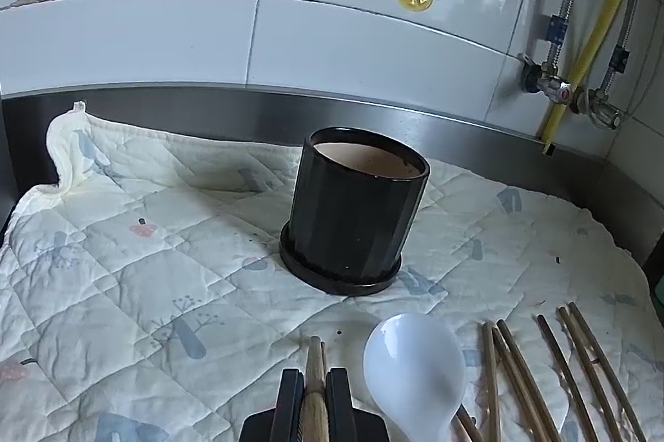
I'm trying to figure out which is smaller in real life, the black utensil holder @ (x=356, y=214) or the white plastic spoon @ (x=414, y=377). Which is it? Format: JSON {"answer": "white plastic spoon"}
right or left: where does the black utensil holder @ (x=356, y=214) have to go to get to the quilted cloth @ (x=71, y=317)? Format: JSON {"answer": "left"}
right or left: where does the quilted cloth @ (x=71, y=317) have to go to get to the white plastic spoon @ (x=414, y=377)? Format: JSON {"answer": "right"}
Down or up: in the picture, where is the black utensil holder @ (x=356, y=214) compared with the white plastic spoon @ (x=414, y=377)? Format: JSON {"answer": "up"}
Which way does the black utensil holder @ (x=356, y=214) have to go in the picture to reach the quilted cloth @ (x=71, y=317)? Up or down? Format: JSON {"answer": "down"}
